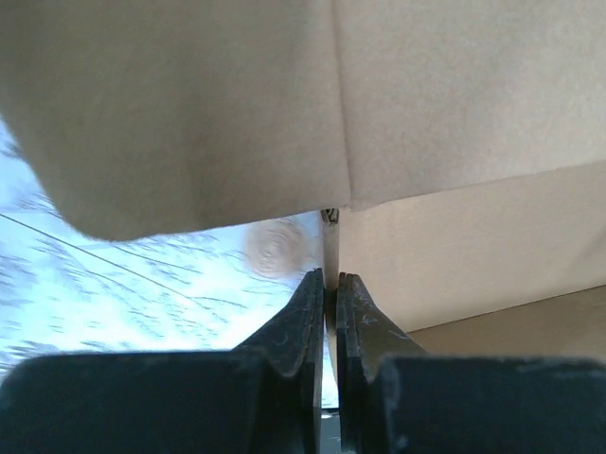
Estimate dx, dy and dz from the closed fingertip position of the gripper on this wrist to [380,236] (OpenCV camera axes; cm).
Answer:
(2.7, -1.5, 5.9)

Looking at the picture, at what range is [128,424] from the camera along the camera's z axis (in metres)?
0.031

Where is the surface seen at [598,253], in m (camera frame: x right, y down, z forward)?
(0.196, 0.018, 0.250)

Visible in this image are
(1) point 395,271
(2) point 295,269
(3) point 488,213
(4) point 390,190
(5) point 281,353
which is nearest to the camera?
(5) point 281,353

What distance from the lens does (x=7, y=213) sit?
0.214 m

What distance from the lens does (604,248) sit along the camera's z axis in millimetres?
246

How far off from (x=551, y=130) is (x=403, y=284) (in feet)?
0.509

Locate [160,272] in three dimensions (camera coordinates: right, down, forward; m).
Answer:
(-0.079, 0.026, 0.236)

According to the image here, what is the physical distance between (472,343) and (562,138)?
202 millimetres

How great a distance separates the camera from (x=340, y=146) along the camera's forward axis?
3.63 inches

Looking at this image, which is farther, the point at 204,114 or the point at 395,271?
the point at 395,271

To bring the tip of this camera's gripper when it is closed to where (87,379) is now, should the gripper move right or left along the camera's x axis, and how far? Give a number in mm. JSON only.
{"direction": "left", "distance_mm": 30}

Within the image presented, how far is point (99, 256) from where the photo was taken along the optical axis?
8.96 inches

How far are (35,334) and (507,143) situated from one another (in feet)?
0.815

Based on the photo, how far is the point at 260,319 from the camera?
25.6 cm

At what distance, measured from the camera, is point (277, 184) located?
0.096 meters

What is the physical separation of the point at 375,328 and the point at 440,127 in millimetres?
49

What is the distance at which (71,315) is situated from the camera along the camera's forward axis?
0.762 feet

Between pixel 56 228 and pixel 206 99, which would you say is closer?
pixel 206 99

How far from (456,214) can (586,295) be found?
155 mm

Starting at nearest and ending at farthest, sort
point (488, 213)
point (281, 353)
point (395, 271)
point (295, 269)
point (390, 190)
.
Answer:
point (281, 353) < point (390, 190) < point (488, 213) < point (395, 271) < point (295, 269)

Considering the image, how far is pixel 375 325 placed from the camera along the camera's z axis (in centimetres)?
9.2

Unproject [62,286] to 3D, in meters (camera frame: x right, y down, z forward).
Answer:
(-0.126, 0.031, 0.227)

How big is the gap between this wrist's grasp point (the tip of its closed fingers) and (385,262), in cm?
8.1

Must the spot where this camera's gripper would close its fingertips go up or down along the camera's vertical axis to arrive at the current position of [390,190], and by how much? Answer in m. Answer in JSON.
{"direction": "up", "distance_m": 0.029}

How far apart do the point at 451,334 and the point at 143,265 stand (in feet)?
0.656

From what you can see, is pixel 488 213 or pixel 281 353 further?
pixel 488 213
